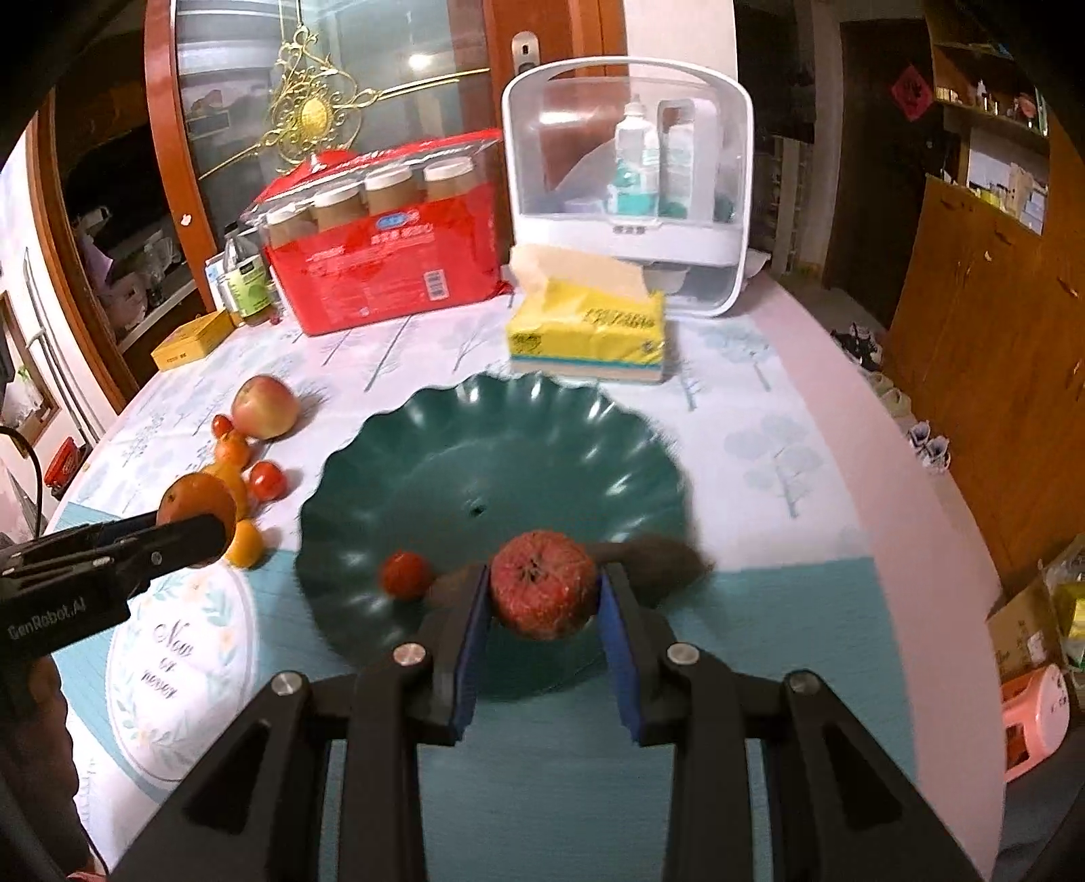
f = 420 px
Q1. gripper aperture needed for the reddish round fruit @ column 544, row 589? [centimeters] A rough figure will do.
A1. approx. 3 cm

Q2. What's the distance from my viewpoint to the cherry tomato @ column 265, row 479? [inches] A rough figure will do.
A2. approx. 11 in

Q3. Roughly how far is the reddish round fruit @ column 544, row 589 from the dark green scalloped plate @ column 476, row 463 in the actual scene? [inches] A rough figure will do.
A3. approx. 8 in

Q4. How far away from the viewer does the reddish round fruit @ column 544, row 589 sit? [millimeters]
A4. approx. 105 mm

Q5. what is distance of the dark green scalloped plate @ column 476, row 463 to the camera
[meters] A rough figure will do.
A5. approx. 0.29 m

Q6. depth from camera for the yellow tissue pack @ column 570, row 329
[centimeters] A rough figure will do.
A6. approx. 33 cm

